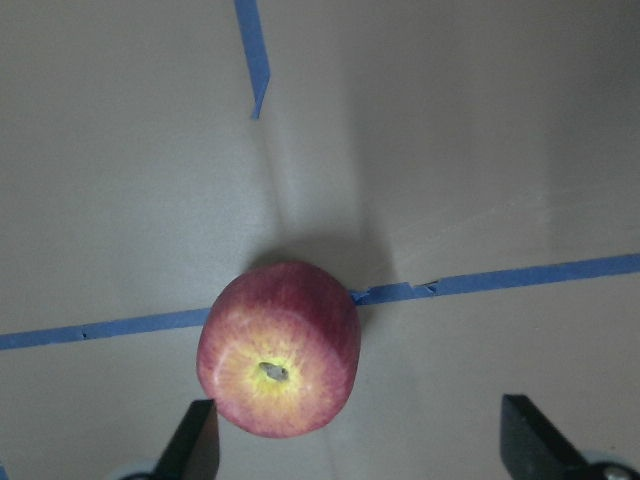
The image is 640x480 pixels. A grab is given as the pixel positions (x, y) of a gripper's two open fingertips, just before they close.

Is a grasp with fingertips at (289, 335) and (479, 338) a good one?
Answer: No

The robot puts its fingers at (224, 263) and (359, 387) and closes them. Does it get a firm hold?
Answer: Yes

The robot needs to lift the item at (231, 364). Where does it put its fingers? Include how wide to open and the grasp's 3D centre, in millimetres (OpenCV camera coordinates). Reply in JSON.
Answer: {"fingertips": [[195, 300], [374, 372]], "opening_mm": 90, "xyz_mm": [-17, 45, 217]}

